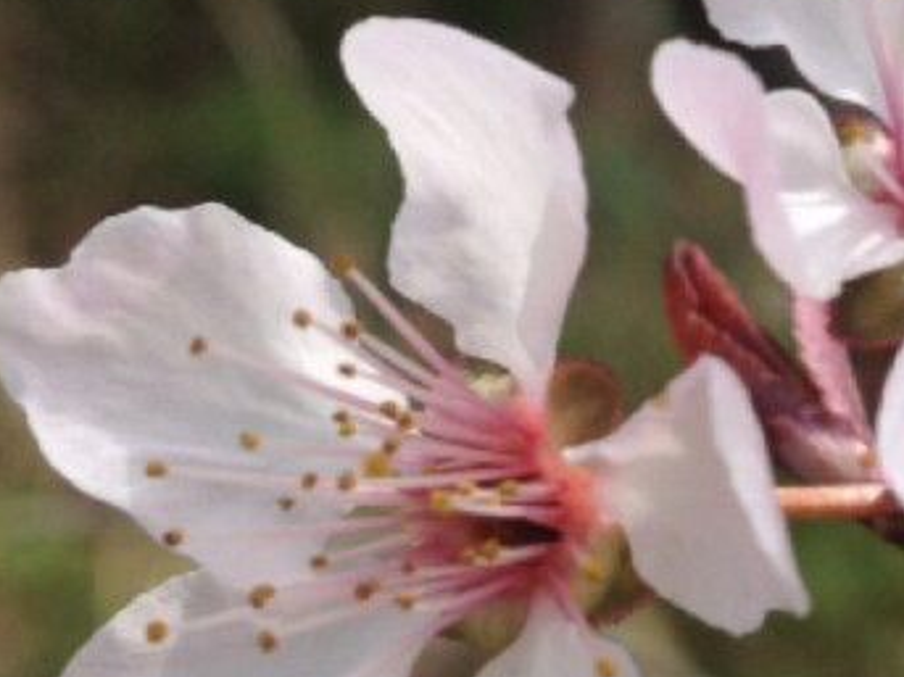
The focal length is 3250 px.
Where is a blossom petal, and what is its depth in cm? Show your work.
Location: (185, 380)
Opposite edges: (69, 259), (317, 538)
Span in the image = √((317 − 69)² + (538 − 259)²) = 373 px
Actual span ≈ 1.1 cm
Distance from the camera = focal length × actual span / span in the image = 3250 × 1.1 / 373 = 9.6 cm
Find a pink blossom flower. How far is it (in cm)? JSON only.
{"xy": [386, 520], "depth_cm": 9.8}
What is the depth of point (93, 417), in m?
0.092
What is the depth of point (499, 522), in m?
0.098
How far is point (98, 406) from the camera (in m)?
0.092
